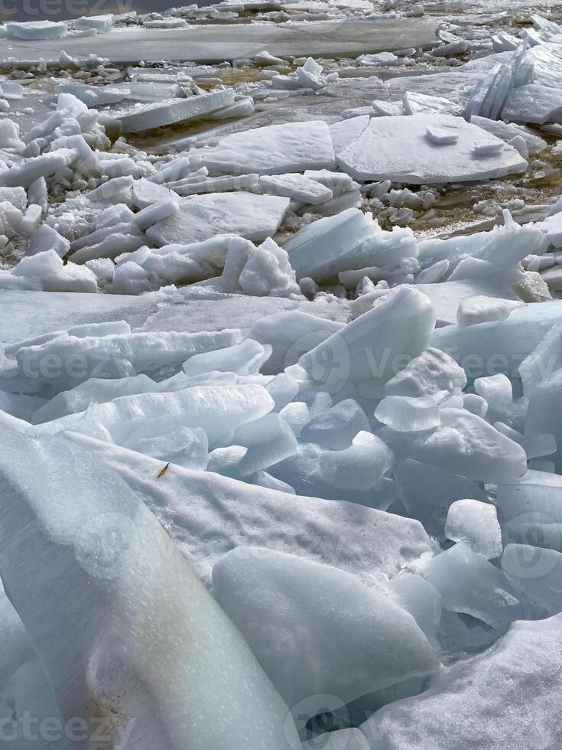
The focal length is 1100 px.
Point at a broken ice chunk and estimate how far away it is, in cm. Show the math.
Location: (318, 627)
Edge pixels: (212, 573), (430, 673)
Size in pixels = √((430 - 212)² + (673 - 573)²) = 240 px
True size ≈ 52.7 cm
Depth = focal length · true size / size in pixels = 1100 · 52.7 / 240 = 241.5 cm
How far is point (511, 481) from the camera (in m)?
2.913
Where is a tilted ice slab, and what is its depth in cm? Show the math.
Location: (265, 517)
Edge pixels: (73, 438), (430, 554)
Size in pixels = √((430 - 73)² + (554 - 438)²) = 375 px
True size ≈ 93.7 cm
Depth = focal length · true size / size in pixels = 1100 · 93.7 / 375 = 274.9 cm
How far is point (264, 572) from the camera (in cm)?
247.2
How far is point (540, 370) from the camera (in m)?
3.242
